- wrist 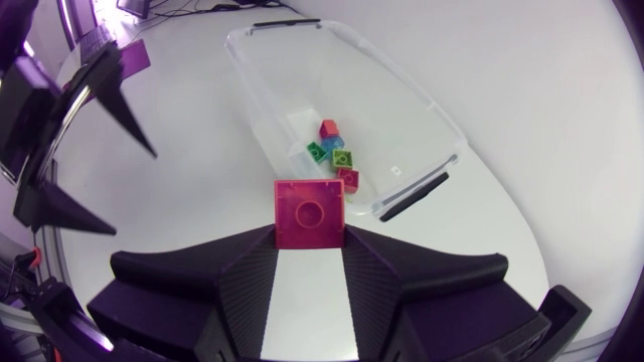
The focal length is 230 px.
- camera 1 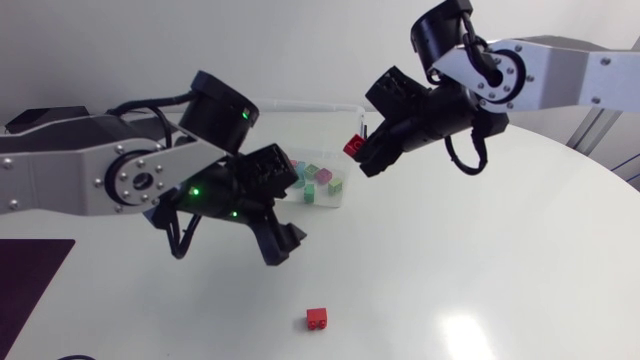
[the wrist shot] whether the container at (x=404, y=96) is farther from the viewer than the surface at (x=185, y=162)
no

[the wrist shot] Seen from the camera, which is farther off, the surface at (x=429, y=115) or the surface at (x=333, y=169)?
surface at (x=333, y=169)

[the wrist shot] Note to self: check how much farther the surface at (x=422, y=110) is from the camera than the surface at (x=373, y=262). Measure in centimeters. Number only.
19.2

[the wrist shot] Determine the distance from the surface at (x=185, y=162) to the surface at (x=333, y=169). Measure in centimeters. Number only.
24.1

